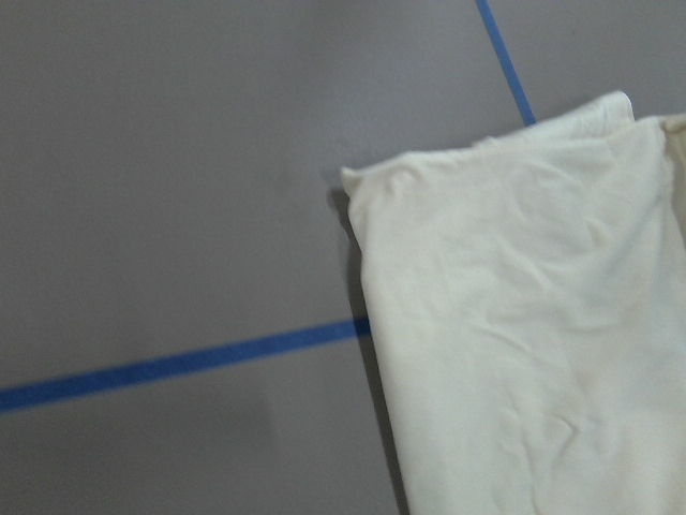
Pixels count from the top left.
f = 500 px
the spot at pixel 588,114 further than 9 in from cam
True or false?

True.

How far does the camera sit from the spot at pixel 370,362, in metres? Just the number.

0.248

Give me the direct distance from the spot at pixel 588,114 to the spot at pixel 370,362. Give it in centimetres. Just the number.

24.1

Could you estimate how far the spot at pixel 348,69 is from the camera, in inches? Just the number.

11.9

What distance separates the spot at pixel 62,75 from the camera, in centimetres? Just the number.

25.0

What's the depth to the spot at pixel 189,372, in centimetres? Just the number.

22.3

